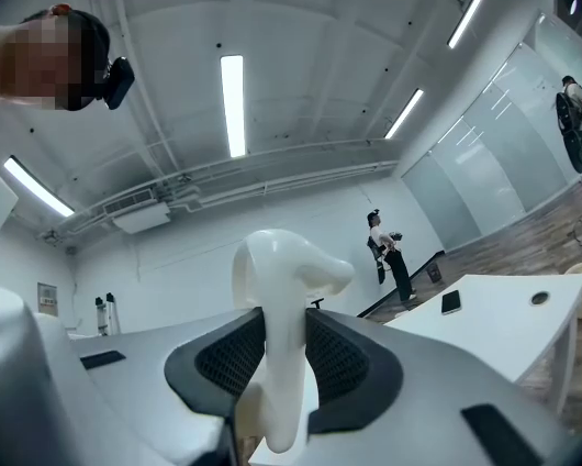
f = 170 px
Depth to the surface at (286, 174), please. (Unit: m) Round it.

Approx. 3.33 meters.

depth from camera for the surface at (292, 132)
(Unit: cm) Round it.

Approx. 306 centimeters.

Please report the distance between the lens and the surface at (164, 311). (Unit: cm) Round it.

Approx. 210 centimeters.

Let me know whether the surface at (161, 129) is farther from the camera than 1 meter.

Yes.

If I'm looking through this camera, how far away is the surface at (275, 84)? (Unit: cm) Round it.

Approx. 202 centimeters.

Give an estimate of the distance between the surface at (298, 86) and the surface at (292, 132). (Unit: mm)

Approx. 957 millimeters.

